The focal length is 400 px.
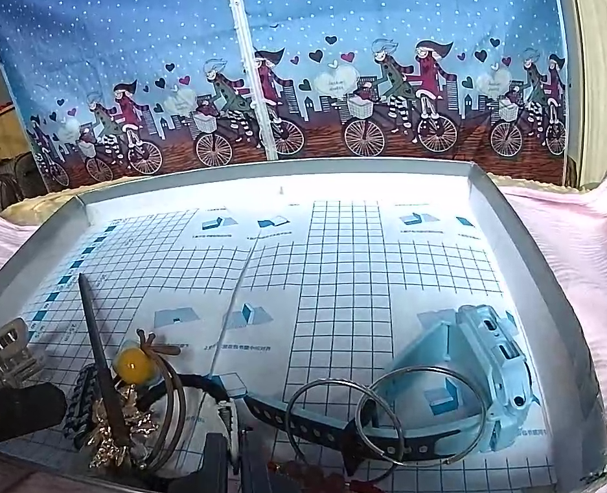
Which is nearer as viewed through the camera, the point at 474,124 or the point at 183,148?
the point at 474,124

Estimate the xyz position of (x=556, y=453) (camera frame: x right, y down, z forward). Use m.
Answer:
(0.105, 0.071, 0.119)

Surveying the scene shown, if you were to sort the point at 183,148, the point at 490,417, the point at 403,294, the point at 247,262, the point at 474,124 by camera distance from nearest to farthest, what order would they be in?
1. the point at 490,417
2. the point at 403,294
3. the point at 247,262
4. the point at 474,124
5. the point at 183,148

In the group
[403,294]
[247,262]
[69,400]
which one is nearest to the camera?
[69,400]

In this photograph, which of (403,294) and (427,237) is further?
(427,237)

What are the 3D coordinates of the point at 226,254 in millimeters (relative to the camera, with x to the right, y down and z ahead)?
(-51, 5, 264)

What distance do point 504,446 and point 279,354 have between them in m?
0.109

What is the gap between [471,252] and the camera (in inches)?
9.54

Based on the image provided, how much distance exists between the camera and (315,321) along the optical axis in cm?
19.9

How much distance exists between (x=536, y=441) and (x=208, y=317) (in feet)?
0.568

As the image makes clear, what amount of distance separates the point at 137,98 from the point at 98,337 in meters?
0.906

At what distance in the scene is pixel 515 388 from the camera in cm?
11.3

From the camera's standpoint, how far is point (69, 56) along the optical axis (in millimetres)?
869

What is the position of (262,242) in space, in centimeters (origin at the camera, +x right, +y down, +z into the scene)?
(-2.8, -0.3, 27.2)

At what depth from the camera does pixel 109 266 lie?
270mm

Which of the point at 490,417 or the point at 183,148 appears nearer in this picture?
the point at 490,417

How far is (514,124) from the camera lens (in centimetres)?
84.4

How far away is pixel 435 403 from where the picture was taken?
14.4 cm

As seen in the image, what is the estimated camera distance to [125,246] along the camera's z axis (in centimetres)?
29.4

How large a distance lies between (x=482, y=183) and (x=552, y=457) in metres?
0.197

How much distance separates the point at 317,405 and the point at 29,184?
135.1 centimetres

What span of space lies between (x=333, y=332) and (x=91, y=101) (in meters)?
1.033

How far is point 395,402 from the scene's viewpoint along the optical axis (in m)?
0.145
